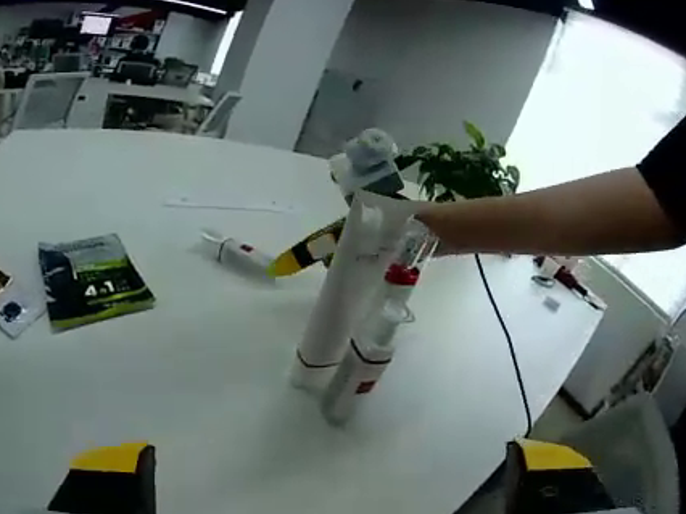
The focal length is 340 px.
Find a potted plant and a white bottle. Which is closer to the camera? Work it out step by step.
Potted plant: at (453, 174), depth: about 97.3 cm
White bottle: at (371, 347), depth: about 24.4 cm
Comparison: 24.4 < 97.3
Closer: white bottle
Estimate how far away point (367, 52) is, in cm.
304.5
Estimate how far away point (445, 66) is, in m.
2.447
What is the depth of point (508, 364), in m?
0.489
